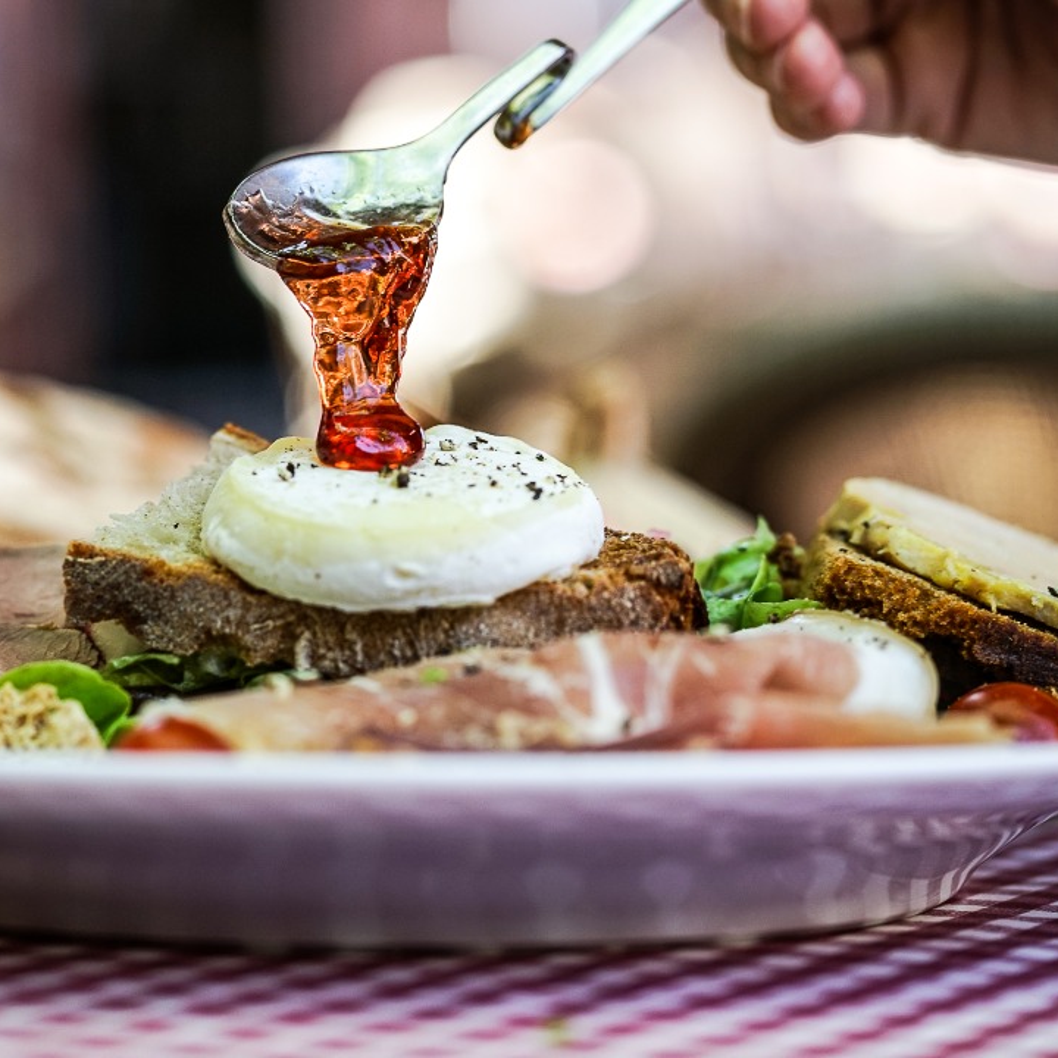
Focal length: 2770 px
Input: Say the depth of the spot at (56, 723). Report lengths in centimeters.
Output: 42.8
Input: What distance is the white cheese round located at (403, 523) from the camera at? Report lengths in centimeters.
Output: 44.2
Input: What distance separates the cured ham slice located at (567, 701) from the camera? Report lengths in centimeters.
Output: 41.2
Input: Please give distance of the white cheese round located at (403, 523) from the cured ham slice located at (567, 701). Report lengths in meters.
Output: 0.045
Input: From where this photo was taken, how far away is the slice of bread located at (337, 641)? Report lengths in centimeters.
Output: 45.2
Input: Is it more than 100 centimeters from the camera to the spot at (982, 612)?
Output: No.
